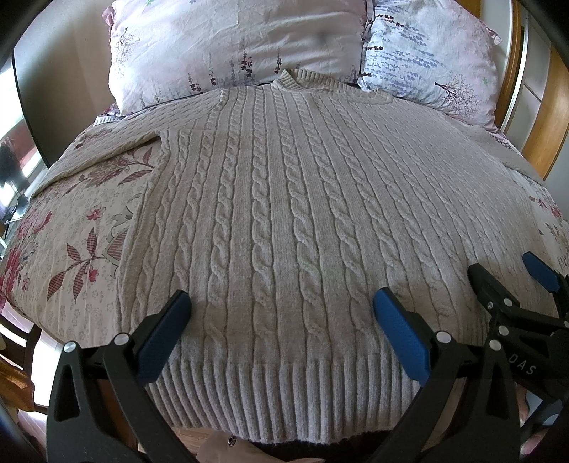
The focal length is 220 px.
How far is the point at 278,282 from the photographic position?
116mm

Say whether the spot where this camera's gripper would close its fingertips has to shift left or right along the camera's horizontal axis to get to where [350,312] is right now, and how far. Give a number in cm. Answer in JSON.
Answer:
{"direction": "right", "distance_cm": 3.6}

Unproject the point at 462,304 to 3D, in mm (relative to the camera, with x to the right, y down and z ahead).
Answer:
(113, 45, 98)

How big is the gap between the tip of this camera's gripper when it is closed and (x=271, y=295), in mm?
19

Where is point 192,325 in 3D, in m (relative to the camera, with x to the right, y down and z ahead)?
(-0.048, 0.049, 0.101)

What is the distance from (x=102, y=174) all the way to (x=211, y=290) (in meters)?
0.243

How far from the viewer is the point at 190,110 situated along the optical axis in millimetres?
279

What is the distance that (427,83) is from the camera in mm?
291

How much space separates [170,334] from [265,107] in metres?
0.290

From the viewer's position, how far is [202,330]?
10.0cm

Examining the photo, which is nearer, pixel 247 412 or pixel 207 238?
pixel 247 412

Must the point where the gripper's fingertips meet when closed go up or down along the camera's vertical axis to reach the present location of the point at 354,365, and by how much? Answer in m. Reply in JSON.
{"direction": "down", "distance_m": 0.030}

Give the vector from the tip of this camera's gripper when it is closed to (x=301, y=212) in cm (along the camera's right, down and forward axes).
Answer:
(1.2, -4.8, 1.4)

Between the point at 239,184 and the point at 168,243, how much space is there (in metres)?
0.070

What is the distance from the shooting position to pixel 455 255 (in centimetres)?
12.1

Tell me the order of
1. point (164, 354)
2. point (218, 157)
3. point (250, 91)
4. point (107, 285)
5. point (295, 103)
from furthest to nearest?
point (250, 91) > point (295, 103) > point (218, 157) > point (107, 285) > point (164, 354)

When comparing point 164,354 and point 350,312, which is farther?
point 350,312

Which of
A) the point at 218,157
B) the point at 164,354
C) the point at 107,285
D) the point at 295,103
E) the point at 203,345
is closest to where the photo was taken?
the point at 164,354

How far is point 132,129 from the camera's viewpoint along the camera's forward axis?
0.270 metres

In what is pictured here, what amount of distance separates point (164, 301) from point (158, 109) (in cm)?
36.3

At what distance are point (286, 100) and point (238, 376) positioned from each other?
0.332 m

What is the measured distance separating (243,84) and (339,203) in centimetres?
33.6

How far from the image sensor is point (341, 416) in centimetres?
7.4

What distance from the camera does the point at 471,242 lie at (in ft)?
0.417

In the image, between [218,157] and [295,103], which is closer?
[218,157]

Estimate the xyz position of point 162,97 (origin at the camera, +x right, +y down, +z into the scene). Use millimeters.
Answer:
(-236, -263, 320)

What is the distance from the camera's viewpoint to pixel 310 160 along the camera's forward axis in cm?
18.3
